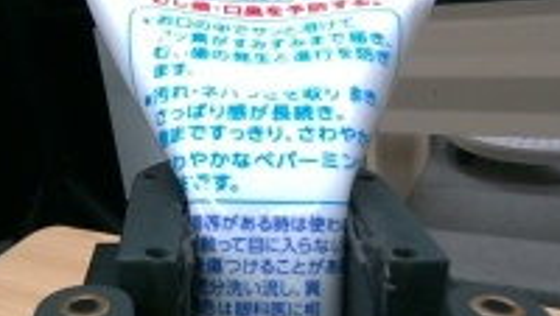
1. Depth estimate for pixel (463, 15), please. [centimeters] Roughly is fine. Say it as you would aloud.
One hundred twenty-three centimetres.
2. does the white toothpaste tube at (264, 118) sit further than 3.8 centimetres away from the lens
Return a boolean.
True
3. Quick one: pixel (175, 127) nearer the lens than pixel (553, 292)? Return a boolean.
True
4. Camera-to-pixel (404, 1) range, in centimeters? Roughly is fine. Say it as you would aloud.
Ten centimetres.
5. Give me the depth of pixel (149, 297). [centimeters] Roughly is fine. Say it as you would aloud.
Seven centimetres.
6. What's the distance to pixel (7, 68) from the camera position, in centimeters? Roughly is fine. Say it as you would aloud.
One hundred twenty-seven centimetres.
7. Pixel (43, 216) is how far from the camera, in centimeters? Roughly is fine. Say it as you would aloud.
One hundred forty-two centimetres.
